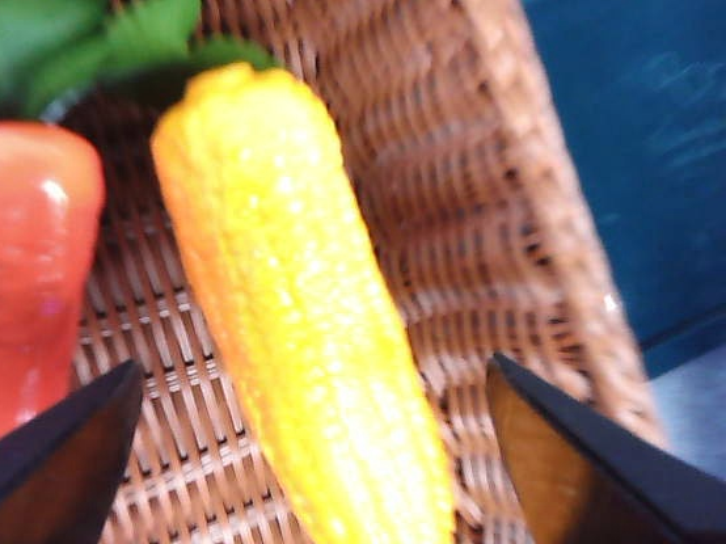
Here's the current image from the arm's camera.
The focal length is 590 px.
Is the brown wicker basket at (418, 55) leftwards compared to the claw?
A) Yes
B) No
B
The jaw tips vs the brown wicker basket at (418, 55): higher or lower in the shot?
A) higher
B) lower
B
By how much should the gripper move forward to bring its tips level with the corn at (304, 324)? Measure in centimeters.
1.2 centimeters
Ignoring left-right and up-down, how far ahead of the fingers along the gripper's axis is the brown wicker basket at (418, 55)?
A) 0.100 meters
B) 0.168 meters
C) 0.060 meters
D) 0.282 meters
C
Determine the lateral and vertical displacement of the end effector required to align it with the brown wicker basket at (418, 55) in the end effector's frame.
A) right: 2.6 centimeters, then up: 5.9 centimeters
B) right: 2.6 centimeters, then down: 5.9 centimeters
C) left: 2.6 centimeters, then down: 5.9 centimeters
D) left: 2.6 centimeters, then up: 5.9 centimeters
A
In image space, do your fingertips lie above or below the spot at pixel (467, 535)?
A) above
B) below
A
